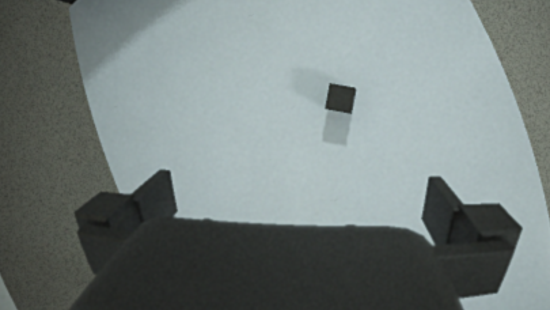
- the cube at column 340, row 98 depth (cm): 38.6
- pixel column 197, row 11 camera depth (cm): 46.7
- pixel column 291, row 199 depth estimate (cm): 45.8
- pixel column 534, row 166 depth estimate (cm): 34.3
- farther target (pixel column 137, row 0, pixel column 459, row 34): pixel column 137, row 0
